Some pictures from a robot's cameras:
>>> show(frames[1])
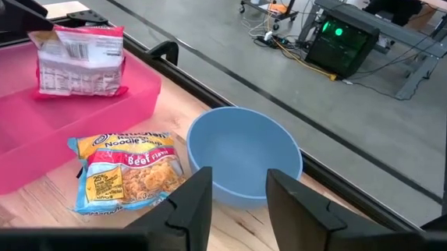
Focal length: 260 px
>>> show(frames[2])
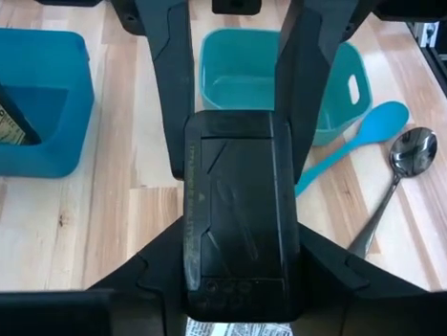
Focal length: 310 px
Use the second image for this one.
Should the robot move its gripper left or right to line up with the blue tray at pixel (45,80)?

Left

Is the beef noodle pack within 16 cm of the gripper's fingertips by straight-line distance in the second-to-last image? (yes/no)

No

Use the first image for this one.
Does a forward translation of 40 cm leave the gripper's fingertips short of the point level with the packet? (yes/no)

No

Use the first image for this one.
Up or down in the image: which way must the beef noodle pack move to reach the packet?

Up

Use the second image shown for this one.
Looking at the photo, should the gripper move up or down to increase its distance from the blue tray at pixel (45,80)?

Down

